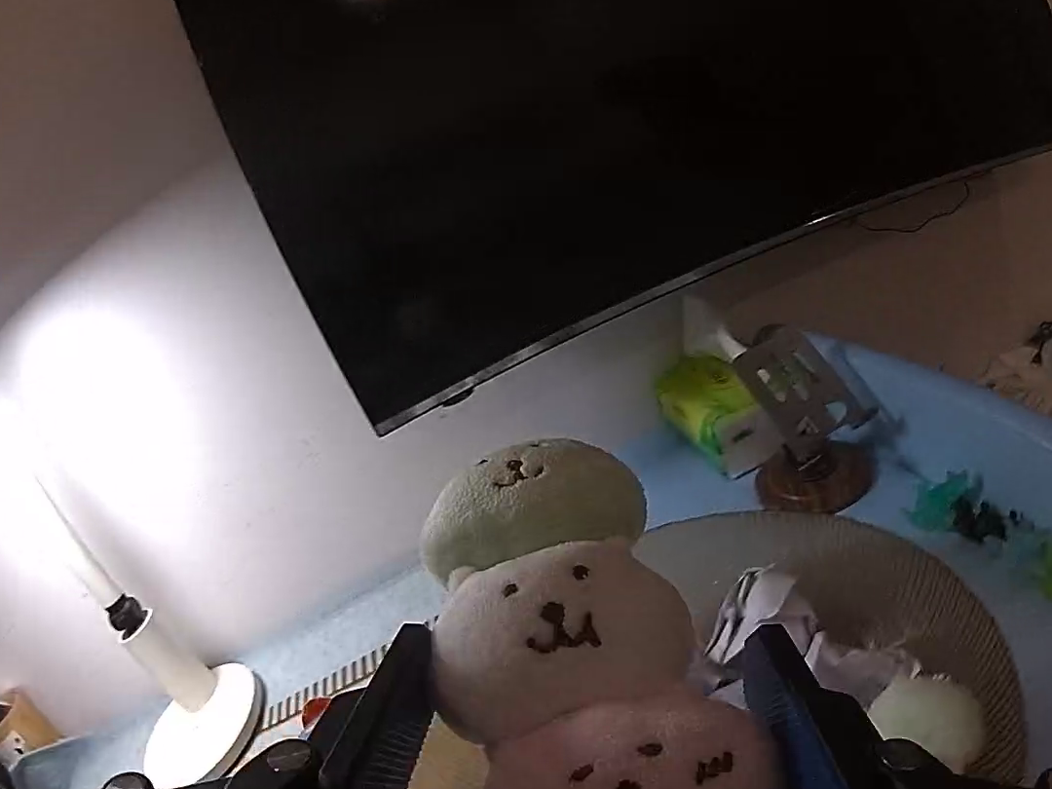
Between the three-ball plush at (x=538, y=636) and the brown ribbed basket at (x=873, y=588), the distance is 21.7 cm.
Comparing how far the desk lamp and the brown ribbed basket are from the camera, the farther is the desk lamp.
